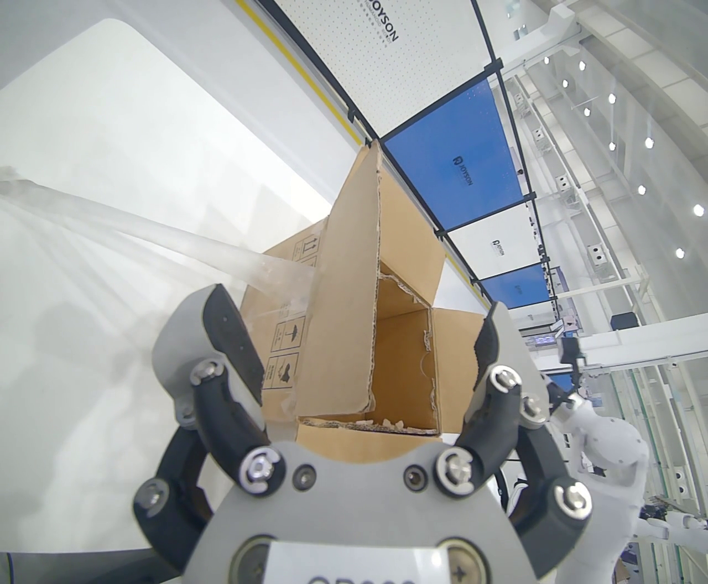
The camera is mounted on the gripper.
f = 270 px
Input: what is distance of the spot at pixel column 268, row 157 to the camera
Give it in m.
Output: 0.499 metres or so.
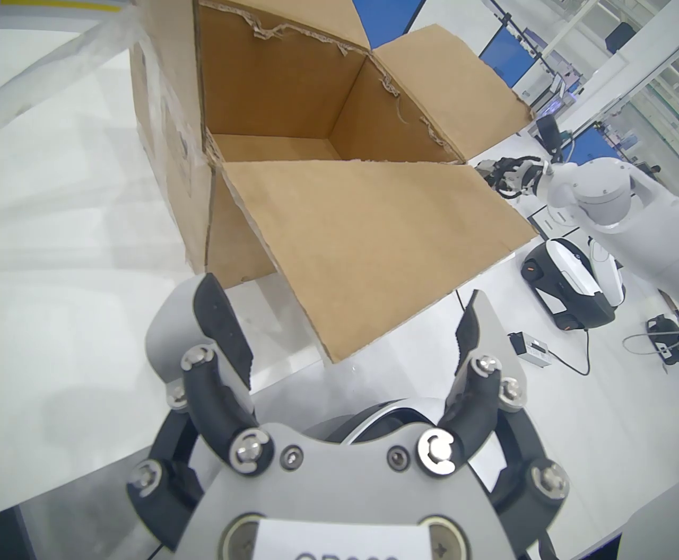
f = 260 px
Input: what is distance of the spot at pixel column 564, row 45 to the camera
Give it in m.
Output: 4.669 metres or so.
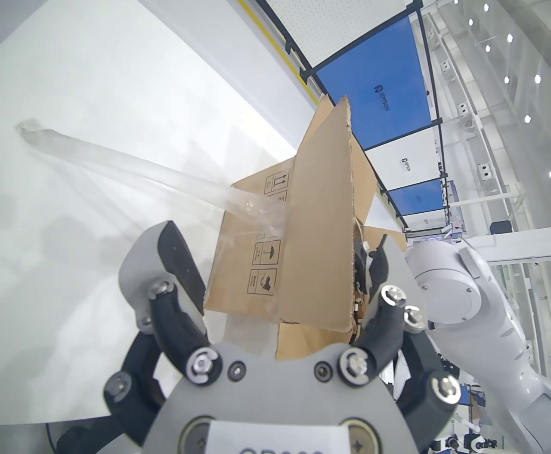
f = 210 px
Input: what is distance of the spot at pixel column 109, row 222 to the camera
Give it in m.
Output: 0.253 metres or so.
